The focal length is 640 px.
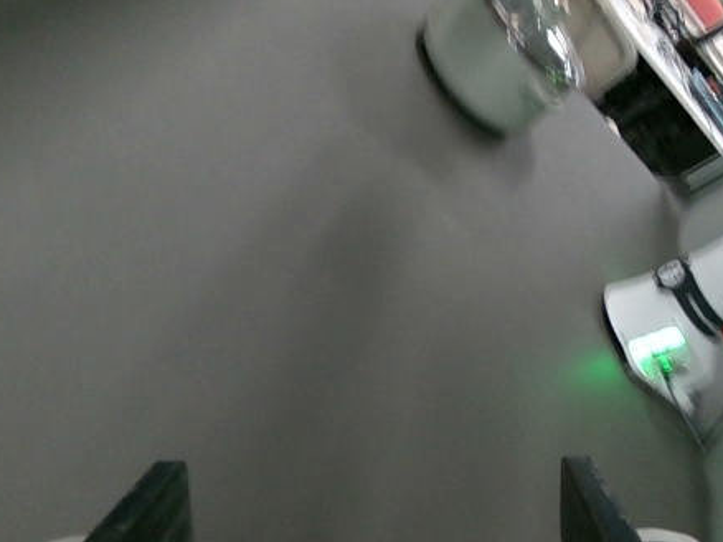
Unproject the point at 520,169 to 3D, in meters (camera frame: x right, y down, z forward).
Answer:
(0.257, -0.163, 1.010)

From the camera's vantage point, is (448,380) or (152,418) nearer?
(152,418)

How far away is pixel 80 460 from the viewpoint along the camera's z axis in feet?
1.328

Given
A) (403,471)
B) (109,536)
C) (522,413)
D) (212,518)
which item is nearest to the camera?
(109,536)

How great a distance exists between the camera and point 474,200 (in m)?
0.863

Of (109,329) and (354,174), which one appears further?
(354,174)

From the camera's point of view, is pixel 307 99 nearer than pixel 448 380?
No

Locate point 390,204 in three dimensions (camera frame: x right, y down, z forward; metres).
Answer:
(0.034, -0.077, 0.735)

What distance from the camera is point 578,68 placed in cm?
98.2

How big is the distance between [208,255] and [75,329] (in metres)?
0.128

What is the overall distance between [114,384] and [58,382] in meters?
0.035

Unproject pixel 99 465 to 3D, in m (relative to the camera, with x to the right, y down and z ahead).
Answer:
(-0.160, 0.120, 0.411)

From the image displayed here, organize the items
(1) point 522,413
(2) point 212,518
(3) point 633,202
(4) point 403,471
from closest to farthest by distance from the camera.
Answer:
(2) point 212,518, (4) point 403,471, (1) point 522,413, (3) point 633,202

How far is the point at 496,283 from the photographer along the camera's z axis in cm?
79.9

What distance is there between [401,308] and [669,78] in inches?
83.63

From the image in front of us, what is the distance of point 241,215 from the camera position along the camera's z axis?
0.583m

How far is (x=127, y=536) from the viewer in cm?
12.4

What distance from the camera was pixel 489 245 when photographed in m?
0.834

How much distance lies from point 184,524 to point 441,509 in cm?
45.4

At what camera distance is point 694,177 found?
1.540m

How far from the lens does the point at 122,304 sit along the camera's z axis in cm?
47.0

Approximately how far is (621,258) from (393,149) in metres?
0.544

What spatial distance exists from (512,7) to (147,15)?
519 millimetres
